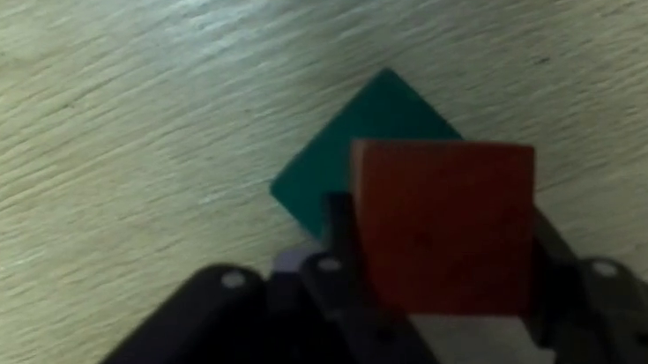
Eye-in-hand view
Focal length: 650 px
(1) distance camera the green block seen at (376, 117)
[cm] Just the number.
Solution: 18.8
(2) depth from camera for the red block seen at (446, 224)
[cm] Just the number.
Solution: 14.7
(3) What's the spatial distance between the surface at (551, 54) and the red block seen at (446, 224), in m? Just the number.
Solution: 0.112
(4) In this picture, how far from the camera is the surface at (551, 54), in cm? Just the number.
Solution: 23.0
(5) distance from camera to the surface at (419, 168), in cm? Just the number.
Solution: 14.8
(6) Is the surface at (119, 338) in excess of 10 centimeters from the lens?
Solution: Yes.
